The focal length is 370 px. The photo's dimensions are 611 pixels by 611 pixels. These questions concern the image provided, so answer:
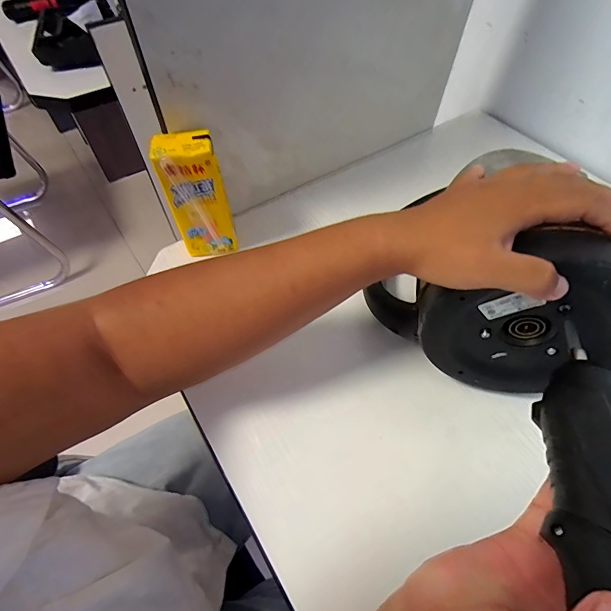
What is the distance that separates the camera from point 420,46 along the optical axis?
431 mm

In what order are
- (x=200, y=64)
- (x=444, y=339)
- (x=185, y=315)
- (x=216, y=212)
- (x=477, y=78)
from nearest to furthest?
(x=185, y=315)
(x=444, y=339)
(x=200, y=64)
(x=216, y=212)
(x=477, y=78)

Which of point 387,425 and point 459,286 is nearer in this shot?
point 459,286

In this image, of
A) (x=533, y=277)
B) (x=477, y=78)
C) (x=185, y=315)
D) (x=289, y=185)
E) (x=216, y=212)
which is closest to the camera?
(x=533, y=277)

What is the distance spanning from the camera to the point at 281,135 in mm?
421

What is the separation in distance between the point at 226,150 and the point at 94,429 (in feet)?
0.979

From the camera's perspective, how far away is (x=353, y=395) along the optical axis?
0.333 m

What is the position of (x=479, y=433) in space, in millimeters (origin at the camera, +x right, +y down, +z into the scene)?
(149, 110, 317)

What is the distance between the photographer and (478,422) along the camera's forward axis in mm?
321

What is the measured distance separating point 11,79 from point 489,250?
2.506 m

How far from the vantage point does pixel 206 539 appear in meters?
0.425

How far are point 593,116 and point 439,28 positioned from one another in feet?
0.773

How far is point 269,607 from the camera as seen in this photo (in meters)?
0.430

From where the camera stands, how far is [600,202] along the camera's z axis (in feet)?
0.714

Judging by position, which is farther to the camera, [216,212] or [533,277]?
[216,212]

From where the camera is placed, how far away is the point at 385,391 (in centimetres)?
33.3

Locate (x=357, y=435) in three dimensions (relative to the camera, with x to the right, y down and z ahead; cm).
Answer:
(4.6, 11.4, 32.3)

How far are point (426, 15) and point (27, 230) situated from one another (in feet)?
4.162

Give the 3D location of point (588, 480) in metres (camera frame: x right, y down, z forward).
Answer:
(0.129, 0.080, 0.168)

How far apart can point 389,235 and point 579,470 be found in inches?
6.00

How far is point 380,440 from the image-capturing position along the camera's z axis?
0.321m

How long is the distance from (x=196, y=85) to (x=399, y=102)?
10.73 inches

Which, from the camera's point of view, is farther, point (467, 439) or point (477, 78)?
point (477, 78)
